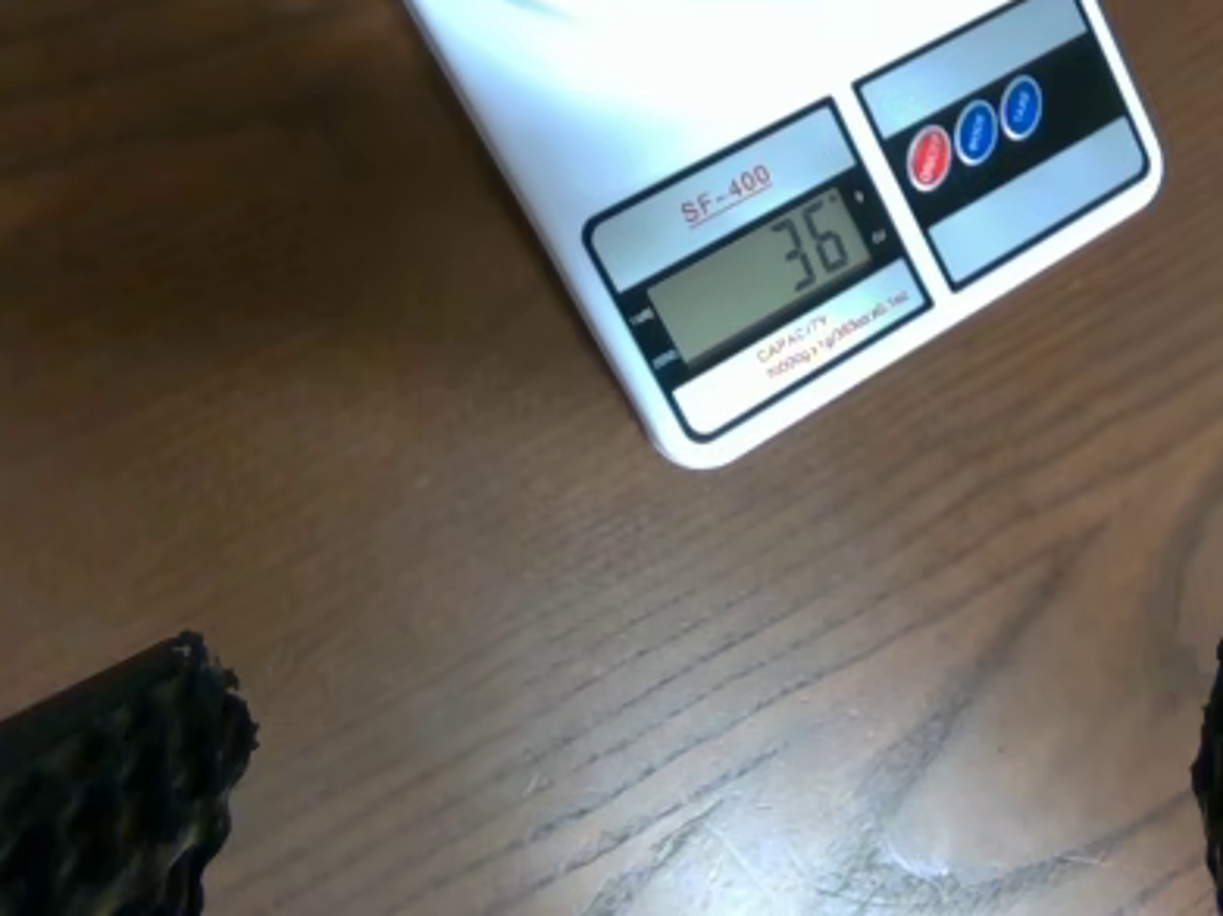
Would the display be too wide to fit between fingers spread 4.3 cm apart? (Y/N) N
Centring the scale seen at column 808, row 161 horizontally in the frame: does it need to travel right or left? Left
